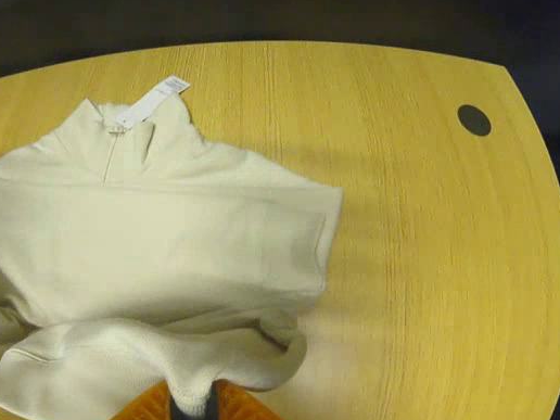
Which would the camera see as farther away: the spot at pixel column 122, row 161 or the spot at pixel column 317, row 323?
The spot at pixel column 122, row 161.
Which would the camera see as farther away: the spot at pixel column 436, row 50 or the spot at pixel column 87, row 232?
The spot at pixel column 436, row 50.
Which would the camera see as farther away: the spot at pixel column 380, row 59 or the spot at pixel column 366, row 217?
The spot at pixel column 380, row 59.
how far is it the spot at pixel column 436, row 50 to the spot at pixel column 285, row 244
0.448m.
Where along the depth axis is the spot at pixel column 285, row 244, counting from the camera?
0.344m.
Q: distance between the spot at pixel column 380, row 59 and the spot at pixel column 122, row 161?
0.410m.
